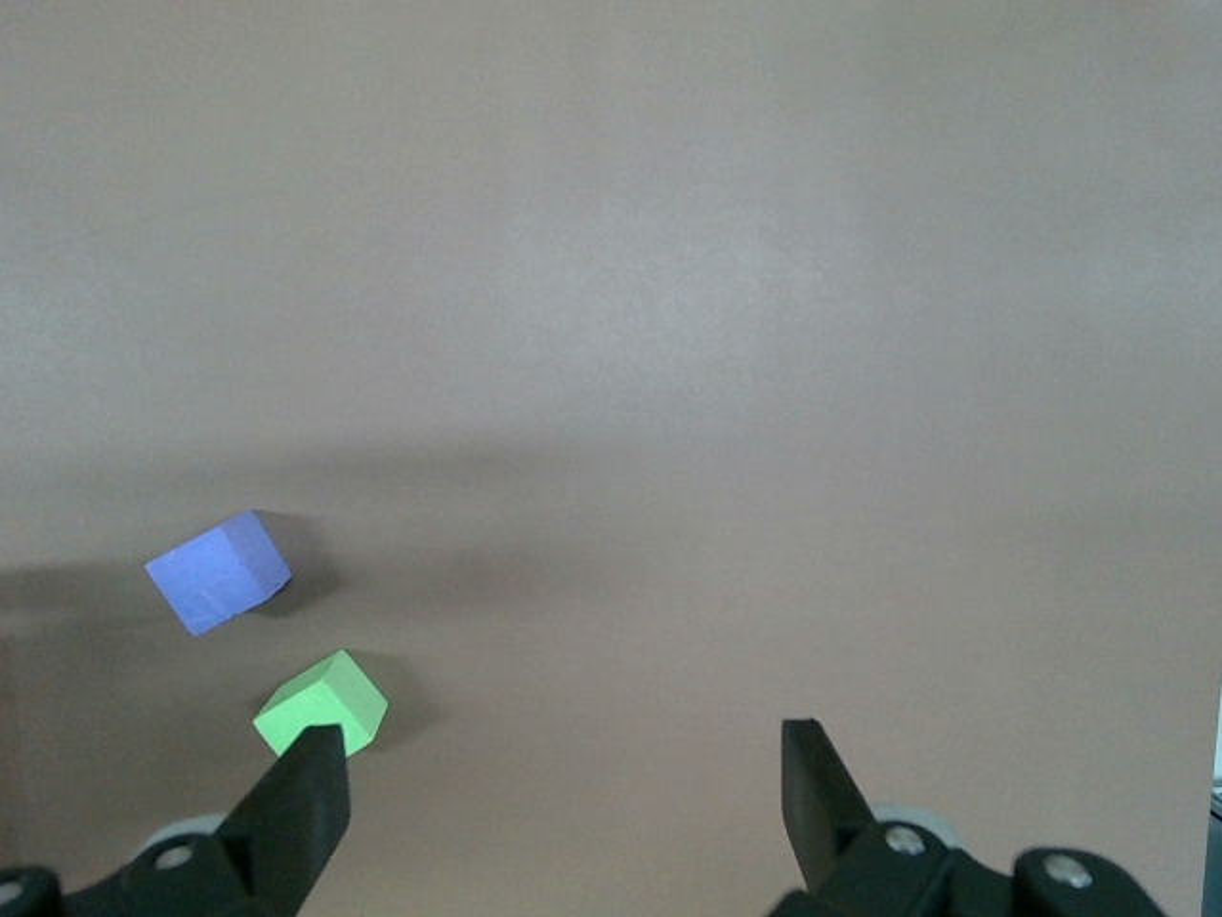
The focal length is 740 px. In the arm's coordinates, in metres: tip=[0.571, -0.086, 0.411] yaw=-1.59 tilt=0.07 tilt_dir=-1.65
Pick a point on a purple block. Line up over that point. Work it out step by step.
Purple block: at (226, 572)
Going straight down, the gripper lands at: (559, 475)
Gap right in the picture ≈ -0.229 m
Gap up in the picture ≈ -0.053 m
Picture right, in the arm's axes = (cos(yaw), sin(yaw)) = (cos(-1.59), sin(-1.59)) = (-0.019, -1.000)
Picture up, in the arm's axes = (-sin(yaw), cos(yaw)) = (1.000, -0.019)
Move = gap right * picture right + gap up * picture up = -0.229 * (-0.019, -1.000) + (-0.053) * (1.000, -0.019) = (-0.049, 0.230) m
Goal = tip + move = (0.571, -0.086) + (-0.049, 0.230) = (0.522, 0.144) m
Distance to move = sqrt((-0.049)^2 + 0.230^2) = 0.235 m
Already lined up (within 0.02 m)? 0.235 >= 0.02, so no
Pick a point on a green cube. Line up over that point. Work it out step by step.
Green cube: at (333, 692)
Going straight down, the gripper lands at: (559, 475)
Gap right in the picture ≈ -0.163 m
Gap up in the picture ≈ -0.142 m
Picture right, in the arm's axes = (cos(yaw), sin(yaw)) = (cos(-1.59), sin(-1.59)) = (-0.019, -1.000)
Picture up, in the arm's axes = (-sin(yaw), cos(yaw)) = (1.000, -0.019)
Move = gap right * picture right + gap up * picture up = -0.163 * (-0.019, -1.000) + (-0.142) * (1.000, -0.019) = (-0.139, 0.166) m
Goal = tip + move = (0.571, -0.086) + (-0.139, 0.166) = (0.432, 0.080) m
Distance to move = sqrt((-0.139)^2 + 0.166^2) = 0.217 m
Already lined up (within 0.02 m)? 0.217 >= 0.02, so no
